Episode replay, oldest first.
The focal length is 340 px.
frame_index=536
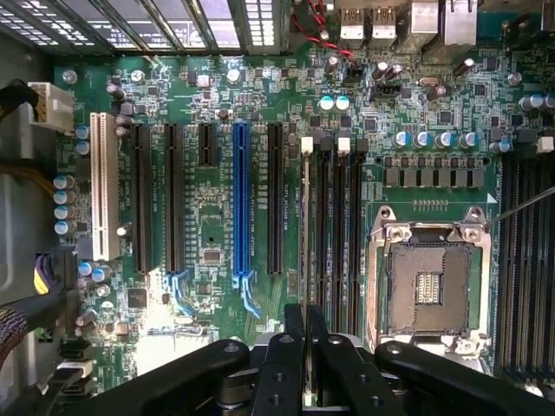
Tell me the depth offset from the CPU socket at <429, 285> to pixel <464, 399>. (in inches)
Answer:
-5.1 inches
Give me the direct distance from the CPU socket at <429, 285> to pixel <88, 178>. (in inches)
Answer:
8.6 inches
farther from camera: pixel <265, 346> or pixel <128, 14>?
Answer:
pixel <128, 14>
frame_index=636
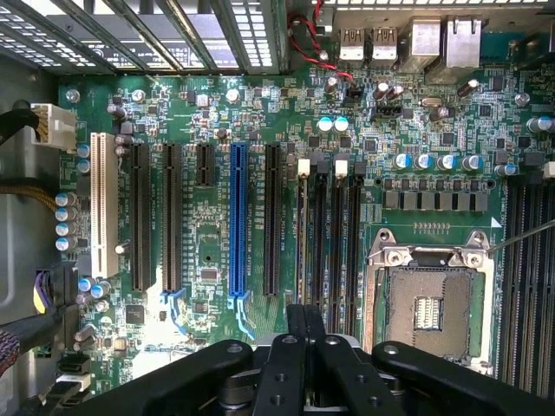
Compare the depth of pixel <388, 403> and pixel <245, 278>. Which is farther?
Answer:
pixel <245, 278>
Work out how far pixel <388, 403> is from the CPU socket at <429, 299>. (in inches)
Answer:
5.8 inches
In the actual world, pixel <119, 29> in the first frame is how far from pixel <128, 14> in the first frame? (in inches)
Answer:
0.8 inches
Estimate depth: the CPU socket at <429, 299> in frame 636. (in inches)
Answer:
8.0 inches
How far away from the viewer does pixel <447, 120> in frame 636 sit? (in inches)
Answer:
7.9 inches
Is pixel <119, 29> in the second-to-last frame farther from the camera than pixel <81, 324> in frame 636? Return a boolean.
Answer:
false
